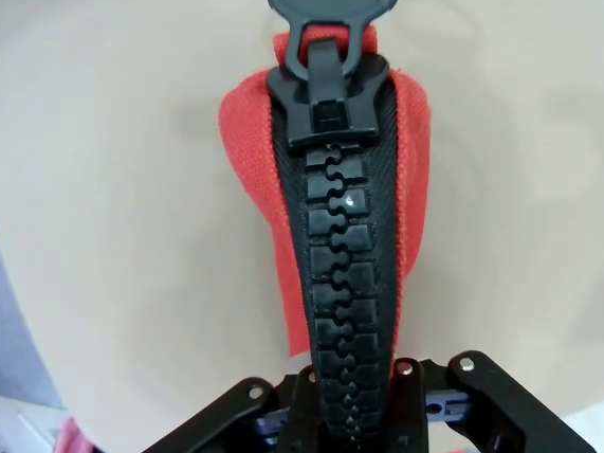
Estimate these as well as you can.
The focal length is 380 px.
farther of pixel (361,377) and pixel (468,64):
pixel (468,64)
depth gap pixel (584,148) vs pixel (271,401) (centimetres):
8
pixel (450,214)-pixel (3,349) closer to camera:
pixel (450,214)
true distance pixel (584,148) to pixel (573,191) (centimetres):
3
